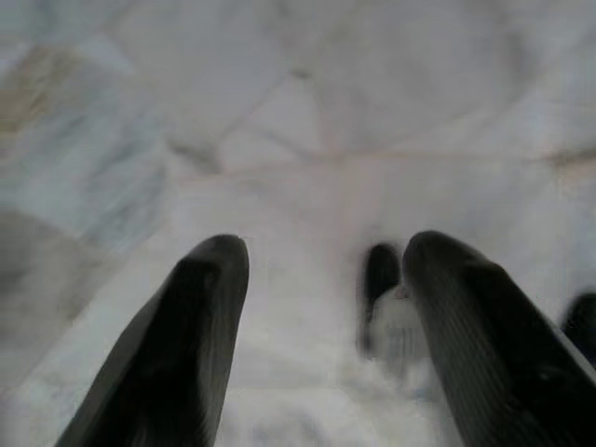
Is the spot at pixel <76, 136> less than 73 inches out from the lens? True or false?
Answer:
true
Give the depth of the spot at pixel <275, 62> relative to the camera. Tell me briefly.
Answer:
About 31.4 inches from the camera.
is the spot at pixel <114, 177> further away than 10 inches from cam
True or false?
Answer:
true
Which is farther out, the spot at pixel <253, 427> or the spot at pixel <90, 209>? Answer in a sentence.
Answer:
The spot at pixel <90, 209> is deeper.
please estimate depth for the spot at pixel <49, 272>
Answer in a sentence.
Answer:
The depth is 33.5 inches.
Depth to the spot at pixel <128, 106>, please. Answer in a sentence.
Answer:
The spot at pixel <128, 106> sits about 32.9 inches away.
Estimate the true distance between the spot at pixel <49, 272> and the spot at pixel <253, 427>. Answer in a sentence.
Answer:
My estimate is 22.5 inches.
